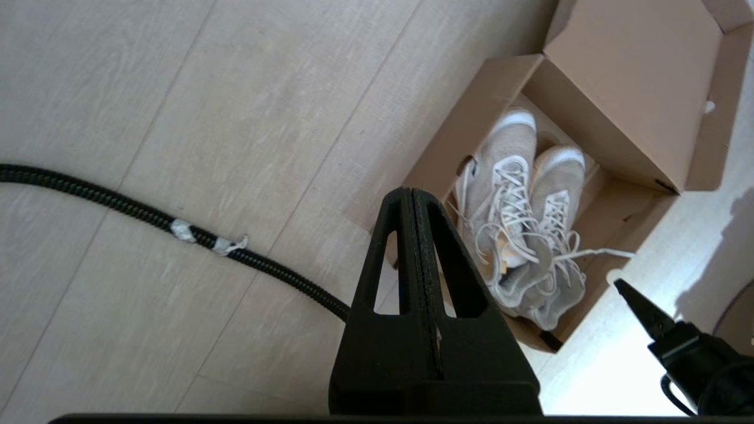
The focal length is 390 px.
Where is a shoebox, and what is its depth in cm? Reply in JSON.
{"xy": [629, 84], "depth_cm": 49.9}
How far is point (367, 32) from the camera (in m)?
0.50
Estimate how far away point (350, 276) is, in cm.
60.5
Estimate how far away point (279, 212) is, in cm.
54.6
